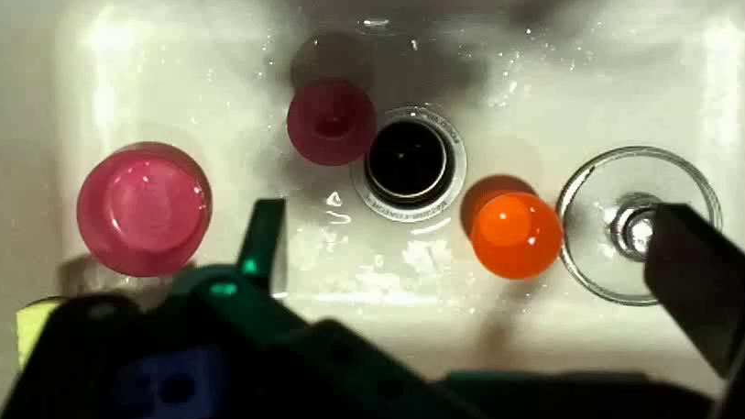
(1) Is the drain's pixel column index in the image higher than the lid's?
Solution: No.
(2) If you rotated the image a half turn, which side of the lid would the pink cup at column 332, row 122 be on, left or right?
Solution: Right.
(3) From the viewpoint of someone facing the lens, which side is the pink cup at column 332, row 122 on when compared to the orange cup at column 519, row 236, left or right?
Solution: Right.
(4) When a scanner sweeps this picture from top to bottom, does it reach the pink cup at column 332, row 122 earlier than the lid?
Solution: Yes.
